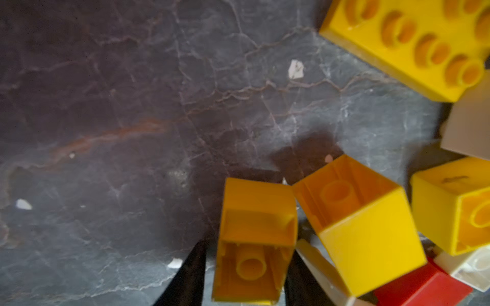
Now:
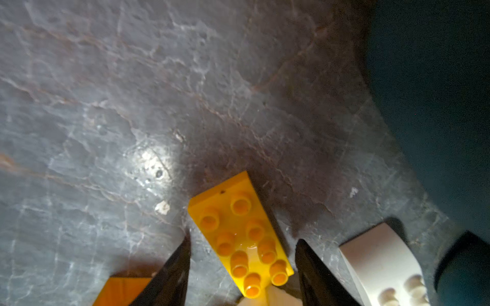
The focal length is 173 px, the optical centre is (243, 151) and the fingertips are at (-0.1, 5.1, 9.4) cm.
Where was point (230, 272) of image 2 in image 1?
[415, 70]
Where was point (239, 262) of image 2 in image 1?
[436, 40]
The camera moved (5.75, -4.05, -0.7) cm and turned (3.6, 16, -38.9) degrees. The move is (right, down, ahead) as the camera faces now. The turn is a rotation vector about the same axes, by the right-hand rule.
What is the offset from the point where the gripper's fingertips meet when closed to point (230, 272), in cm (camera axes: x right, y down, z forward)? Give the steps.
Match in image 1: (415, 70)
Lens distortion: small
Corrected for the turn = (415, 70) rotated by (-3.6, -16, 38.9) degrees = (346, 182)
Parallax in x = 346 - 230 = 116 px
Pixels from centre = 346 - 243 = 103 px
Depth = (focal length * move right - pixels from centre * move ahead) / parallax = (173 * 5.75 - 103 * (-0.7)) / 116 = (994.75 - (-72.1)) / 116 = 1066.85 / 116 = 9.2 cm
Right of the camera ~ -0.7 cm
Down from the camera ~ 6.0 cm
Offset = (right, down, depth) - fingertips = (-0.7, 6.0, 9.2) - (-0.1, 5.1, 9.4) = (-0.6, 0.9, -0.2) cm
Between the fingers? yes
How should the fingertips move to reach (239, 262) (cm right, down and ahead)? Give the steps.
Match in image 1: (436, 40)
Lens distortion: small
Corrected for the turn = (436, 40) rotated by (-3.6, -16, 38.9) degrees = (367, 173)
Parallax in x = 367 - 239 = 128 px
Pixels from centre = 367 - 243 = 124 px
Depth = (focal length * move right - pixels from centre * move ahead) / parallax = (173 * 5.75 - 124 * (-0.7)) / 128 = (994.75 - (-86.8)) / 128 = 1081.55 / 128 = 8.4 cm
Right of the camera ~ -0.2 cm
Down from the camera ~ 5.1 cm
Offset = (right, down, depth) - fingertips = (-0.2, 5.1, 8.4) - (-0.1, 5.1, 9.4) = (-0.1, 0.0, -1.0) cm
Between the fingers? yes
